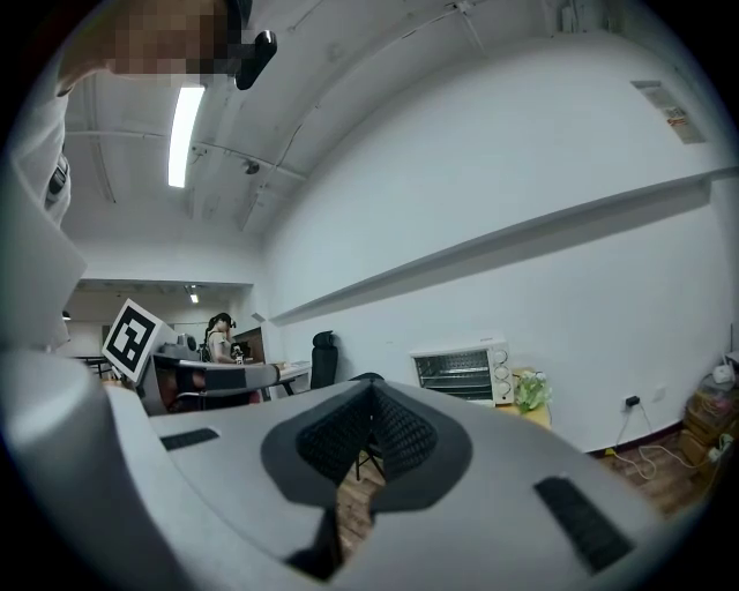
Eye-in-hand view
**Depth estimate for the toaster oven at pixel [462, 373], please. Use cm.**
around 84.9 cm

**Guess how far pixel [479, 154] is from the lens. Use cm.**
around 78.0 cm

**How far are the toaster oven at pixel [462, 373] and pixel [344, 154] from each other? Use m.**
around 2.223 m

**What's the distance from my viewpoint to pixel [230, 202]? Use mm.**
around 2180 mm

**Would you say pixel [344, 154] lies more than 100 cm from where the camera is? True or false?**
true

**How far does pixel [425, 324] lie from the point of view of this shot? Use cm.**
around 117.2 cm

